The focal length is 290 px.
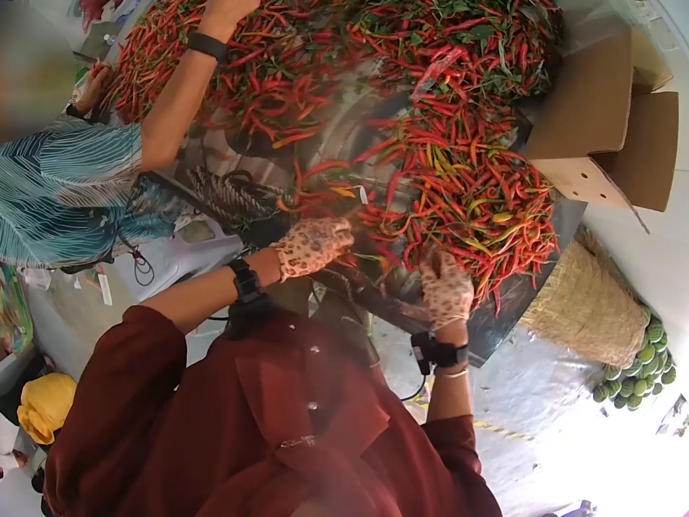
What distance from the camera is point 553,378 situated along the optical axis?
1453mm

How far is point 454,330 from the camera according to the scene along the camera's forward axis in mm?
411

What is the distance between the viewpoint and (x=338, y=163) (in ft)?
1.576

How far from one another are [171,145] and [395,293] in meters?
0.457

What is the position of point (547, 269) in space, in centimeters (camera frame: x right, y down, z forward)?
(42.5, 2.6, 51.0)

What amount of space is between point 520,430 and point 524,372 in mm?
642

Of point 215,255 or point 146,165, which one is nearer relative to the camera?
point 146,165

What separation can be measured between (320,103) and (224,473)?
0.510 m

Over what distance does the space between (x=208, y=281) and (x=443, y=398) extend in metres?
0.381

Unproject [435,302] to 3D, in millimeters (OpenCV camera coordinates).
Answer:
(137, 67, 428)

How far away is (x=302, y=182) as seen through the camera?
0.492 m

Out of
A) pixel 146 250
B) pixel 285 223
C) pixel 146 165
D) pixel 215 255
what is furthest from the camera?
pixel 215 255

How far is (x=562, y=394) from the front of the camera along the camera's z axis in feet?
4.899

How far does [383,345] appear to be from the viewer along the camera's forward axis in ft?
4.419

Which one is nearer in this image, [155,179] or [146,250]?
[155,179]

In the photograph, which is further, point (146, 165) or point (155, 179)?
point (155, 179)

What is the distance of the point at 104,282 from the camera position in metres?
1.281

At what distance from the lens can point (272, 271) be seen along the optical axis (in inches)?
16.99

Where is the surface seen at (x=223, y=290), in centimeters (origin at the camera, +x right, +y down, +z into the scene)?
(-16.4, 4.4, 37.4)

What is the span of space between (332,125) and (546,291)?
4.030ft

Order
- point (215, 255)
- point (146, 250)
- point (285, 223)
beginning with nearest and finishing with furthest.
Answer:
point (285, 223)
point (146, 250)
point (215, 255)

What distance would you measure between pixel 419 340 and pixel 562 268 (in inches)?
43.71

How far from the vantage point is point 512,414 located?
1.542 m
